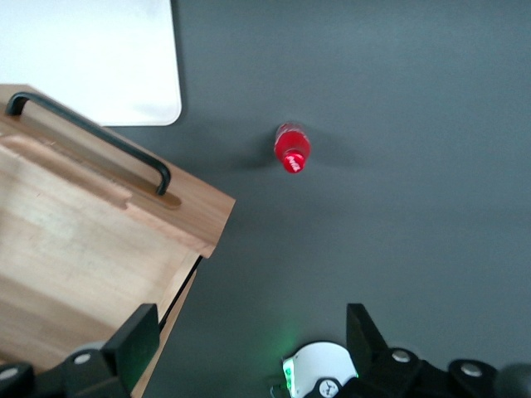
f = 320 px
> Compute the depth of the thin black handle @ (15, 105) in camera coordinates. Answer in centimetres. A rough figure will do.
29
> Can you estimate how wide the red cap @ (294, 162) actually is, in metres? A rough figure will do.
0.03
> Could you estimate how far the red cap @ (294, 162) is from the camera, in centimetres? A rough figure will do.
40
